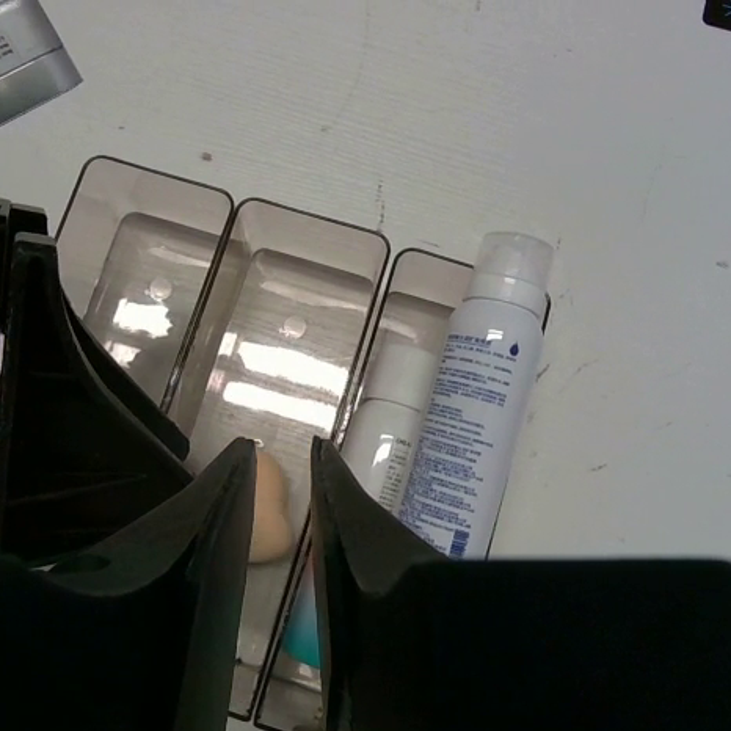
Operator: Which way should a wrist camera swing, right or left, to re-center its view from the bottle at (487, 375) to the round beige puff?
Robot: left
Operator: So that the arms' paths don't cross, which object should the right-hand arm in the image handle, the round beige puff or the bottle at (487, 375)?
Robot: the bottle
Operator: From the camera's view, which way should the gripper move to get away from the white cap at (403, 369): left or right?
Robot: left
